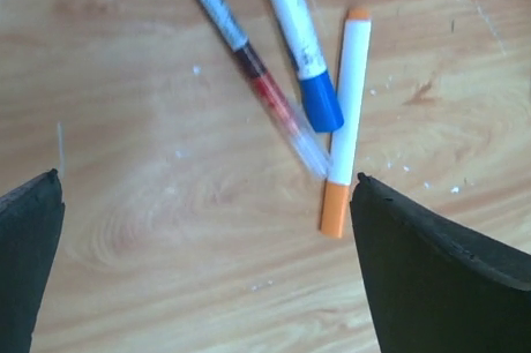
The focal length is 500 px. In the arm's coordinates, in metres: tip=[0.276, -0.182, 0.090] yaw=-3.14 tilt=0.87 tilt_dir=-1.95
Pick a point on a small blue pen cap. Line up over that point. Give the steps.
Small blue pen cap: at (320, 103)
Where the gripper would land: (131, 147)
Offset right in the image ≈ 0.093 m
Offset up in the image ≈ 0.021 m
Image right, in the arm's axes = (cos(yaw), sin(yaw)) = (cos(-3.14), sin(-3.14)) = (-1.000, -0.002)
Image up, in the arm's axes = (-sin(yaw), cos(yaw)) = (0.002, -1.000)
Move = offset right × image right + offset up × image up = 0.093 × (-1.000, -0.002) + 0.021 × (0.002, -1.000) = (-0.093, -0.021) m
Goal = tip + move = (0.276, -0.182) + (-0.093, -0.021) = (0.183, -0.203) m
Distance to move = √((-0.093)² + (-0.021)²) = 0.095 m
Lined up already (within 0.02 m)? 0.095 ≥ 0.02, so no
